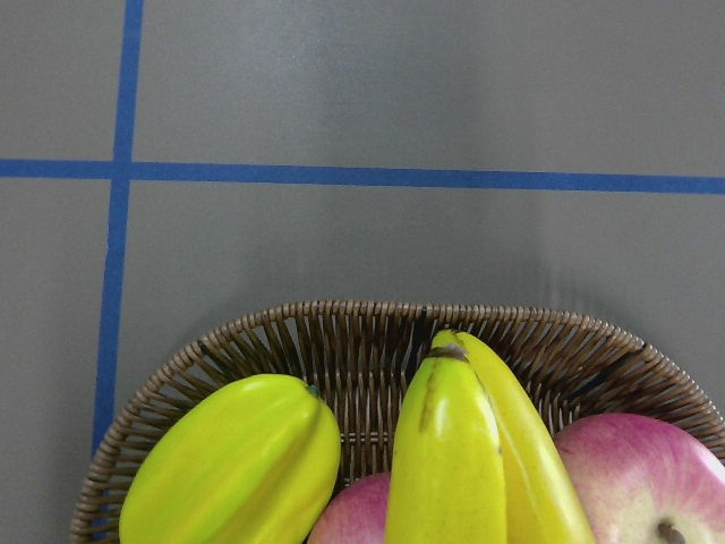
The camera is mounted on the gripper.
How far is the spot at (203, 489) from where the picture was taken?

~20.0 centimeters

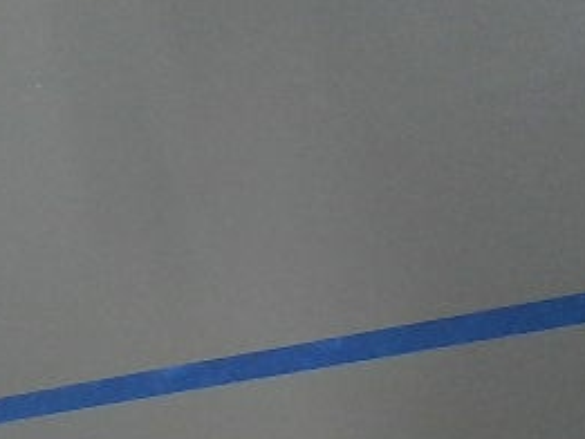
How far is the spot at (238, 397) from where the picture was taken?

~37.8 centimeters

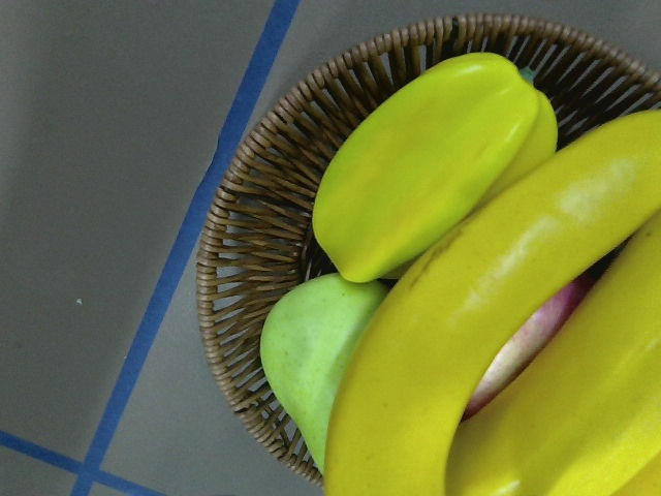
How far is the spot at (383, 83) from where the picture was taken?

~19.1 centimeters

